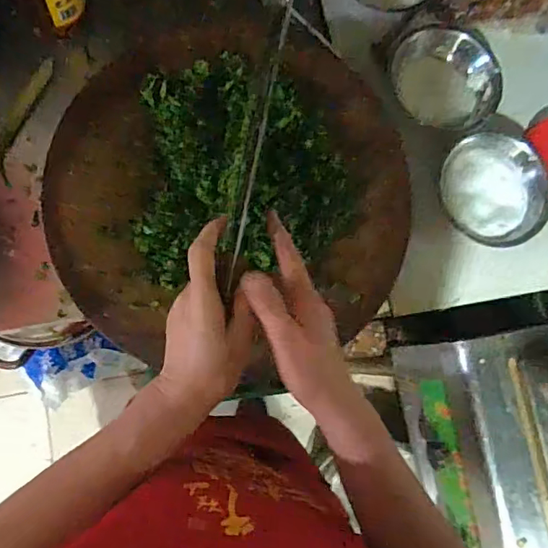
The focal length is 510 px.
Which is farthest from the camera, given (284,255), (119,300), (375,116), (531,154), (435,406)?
(435,406)

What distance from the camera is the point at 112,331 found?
2.014 feet

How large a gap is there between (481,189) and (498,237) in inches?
2.97

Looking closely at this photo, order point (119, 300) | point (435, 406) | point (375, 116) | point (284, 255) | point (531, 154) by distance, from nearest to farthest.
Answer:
point (284, 255) < point (119, 300) < point (375, 116) < point (531, 154) < point (435, 406)

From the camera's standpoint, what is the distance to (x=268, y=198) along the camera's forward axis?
1.978 ft

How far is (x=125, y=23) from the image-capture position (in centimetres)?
73.6

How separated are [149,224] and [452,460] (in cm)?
57.1

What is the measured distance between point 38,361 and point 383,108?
858 mm

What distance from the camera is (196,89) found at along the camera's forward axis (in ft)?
2.080

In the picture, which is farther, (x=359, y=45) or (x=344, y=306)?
(x=359, y=45)

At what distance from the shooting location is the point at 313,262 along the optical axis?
2.133ft

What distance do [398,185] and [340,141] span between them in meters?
0.090

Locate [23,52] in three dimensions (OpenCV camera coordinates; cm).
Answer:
(-36.4, -32.2, 71.3)

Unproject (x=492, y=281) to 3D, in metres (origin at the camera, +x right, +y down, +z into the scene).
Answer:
(0.309, 0.010, 0.774)

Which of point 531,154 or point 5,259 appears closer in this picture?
point 531,154

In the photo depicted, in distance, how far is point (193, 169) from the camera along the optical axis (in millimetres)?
618

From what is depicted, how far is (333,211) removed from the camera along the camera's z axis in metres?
0.653

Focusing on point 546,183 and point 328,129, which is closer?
point 328,129

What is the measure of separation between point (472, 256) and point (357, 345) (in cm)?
42.9

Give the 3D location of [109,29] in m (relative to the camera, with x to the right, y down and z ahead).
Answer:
(-0.243, -0.359, 0.734)

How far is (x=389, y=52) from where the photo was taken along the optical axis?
787 mm

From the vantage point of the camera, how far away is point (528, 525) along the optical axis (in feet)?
2.232

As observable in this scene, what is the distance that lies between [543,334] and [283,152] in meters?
0.436
